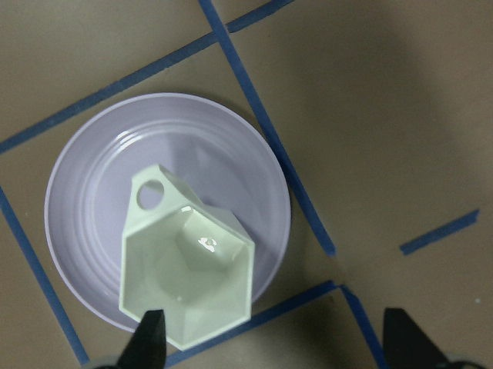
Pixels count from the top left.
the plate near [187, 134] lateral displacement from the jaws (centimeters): left by 6.4
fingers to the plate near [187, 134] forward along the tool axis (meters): 0.153
